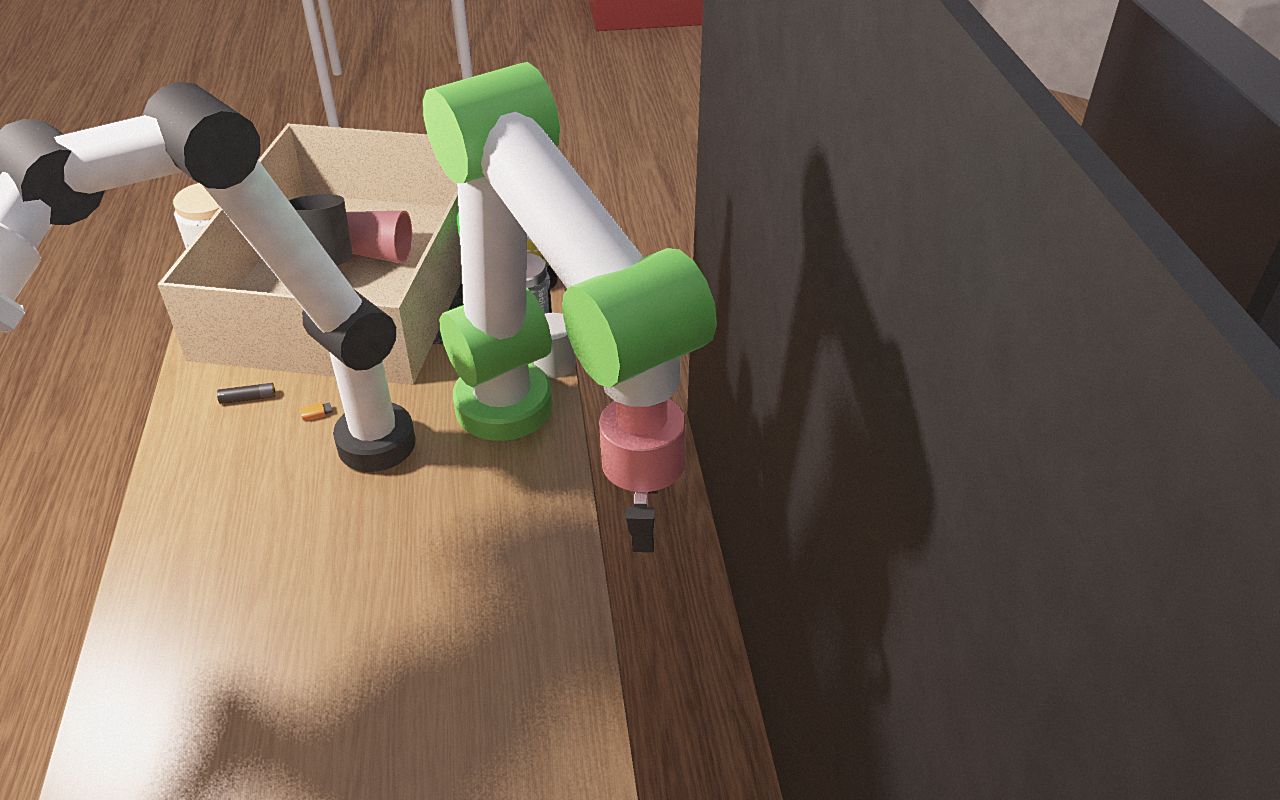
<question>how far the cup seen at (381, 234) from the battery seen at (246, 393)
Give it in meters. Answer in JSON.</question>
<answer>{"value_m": 0.30}</answer>
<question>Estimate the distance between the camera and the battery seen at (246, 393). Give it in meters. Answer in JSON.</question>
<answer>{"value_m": 1.32}</answer>
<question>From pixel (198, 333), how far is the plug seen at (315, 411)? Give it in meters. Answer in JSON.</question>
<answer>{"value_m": 0.19}</answer>
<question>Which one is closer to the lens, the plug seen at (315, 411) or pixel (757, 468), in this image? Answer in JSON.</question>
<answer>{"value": "plug seen at (315, 411)"}</answer>
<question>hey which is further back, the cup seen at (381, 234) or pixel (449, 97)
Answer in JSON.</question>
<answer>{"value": "cup seen at (381, 234)"}</answer>
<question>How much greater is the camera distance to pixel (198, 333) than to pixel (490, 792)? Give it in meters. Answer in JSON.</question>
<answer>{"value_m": 0.39}</answer>
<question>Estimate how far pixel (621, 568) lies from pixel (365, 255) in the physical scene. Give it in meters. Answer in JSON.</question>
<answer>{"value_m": 0.72}</answer>
